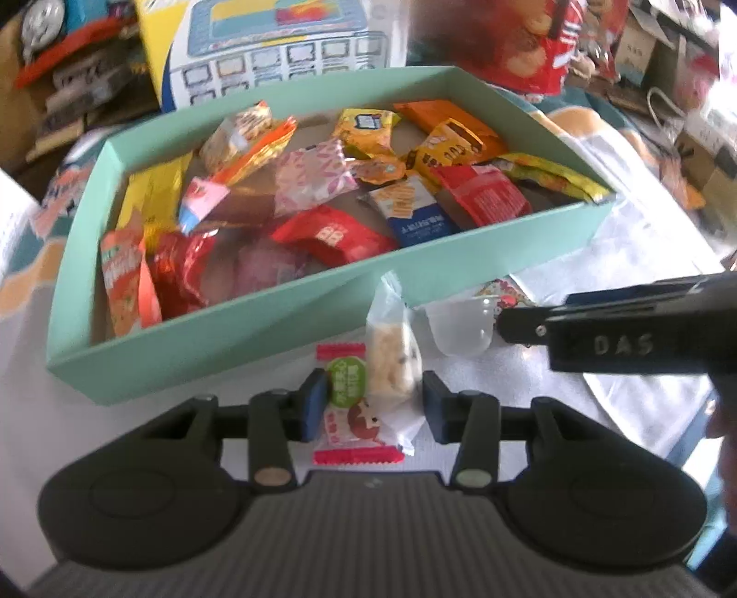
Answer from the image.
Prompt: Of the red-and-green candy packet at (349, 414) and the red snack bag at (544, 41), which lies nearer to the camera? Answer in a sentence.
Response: Comparing the red-and-green candy packet at (349, 414) and the red snack bag at (544, 41), the smaller distance from the camera belongs to the red-and-green candy packet.

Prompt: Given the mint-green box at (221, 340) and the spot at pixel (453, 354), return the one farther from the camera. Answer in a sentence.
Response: In terms of distance to the camera, between the mint-green box at (221, 340) and the spot at pixel (453, 354) the larger belongs to the spot at pixel (453, 354).

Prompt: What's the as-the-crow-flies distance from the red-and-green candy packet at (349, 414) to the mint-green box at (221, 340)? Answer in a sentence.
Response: Going straight from the red-and-green candy packet at (349, 414) to the mint-green box at (221, 340) covers 7.1 cm.

